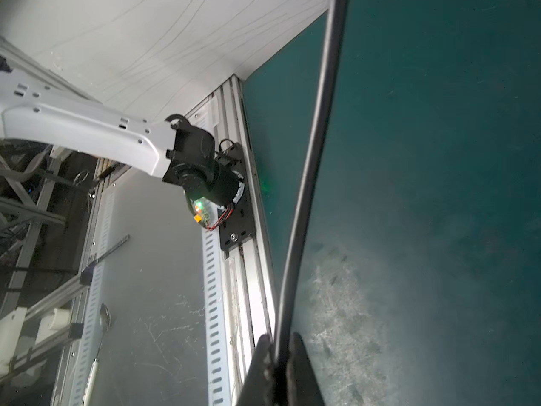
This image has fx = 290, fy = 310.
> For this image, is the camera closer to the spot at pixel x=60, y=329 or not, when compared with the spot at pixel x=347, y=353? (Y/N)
N.
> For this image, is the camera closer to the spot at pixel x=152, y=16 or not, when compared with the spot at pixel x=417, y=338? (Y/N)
N.
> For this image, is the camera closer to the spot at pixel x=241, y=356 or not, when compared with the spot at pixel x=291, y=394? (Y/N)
N.
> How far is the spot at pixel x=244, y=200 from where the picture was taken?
About 50.9 cm.
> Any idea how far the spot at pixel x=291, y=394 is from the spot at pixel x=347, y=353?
About 29.9 cm.
